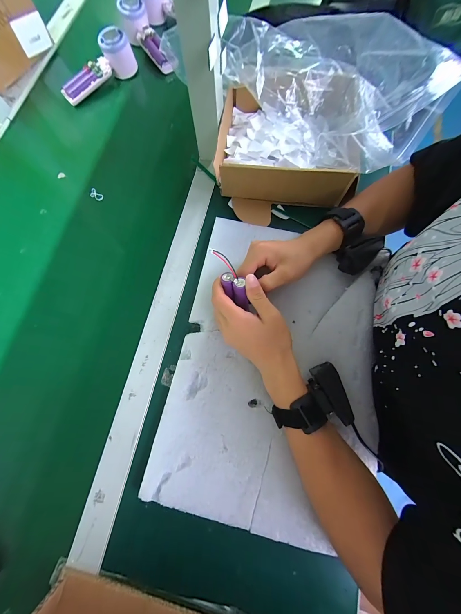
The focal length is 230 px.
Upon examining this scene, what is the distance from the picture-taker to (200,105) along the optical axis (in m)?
0.335

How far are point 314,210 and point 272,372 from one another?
0.930 ft

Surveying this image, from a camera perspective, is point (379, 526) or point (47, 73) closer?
point (379, 526)

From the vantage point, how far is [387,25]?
28.5 cm

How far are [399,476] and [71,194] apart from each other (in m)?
0.863

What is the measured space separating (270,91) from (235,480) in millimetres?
533

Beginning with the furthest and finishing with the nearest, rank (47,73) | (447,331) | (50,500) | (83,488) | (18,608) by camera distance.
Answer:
1. (47,73)
2. (83,488)
3. (50,500)
4. (18,608)
5. (447,331)

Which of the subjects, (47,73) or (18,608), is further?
(47,73)

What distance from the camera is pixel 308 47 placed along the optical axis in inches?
12.92

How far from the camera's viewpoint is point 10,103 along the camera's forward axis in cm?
46.5

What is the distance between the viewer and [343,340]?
319 millimetres

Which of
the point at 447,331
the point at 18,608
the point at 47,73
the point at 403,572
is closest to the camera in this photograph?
the point at 447,331

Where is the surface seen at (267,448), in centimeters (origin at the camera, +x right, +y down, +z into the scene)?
(4.8, 18.1, 29.9)

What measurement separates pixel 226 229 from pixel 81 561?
47.1 cm

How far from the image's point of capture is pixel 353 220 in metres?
0.321

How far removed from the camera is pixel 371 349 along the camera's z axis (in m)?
0.315

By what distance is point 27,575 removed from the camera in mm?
290

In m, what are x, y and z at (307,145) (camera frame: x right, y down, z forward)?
(0.122, -0.259, 0.372)

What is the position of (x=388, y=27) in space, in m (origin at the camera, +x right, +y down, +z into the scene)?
(0.193, -0.343, 0.286)

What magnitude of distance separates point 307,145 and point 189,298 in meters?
0.308

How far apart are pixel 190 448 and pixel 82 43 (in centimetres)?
127.9

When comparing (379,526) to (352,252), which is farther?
(352,252)

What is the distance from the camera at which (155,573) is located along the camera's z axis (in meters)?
0.272
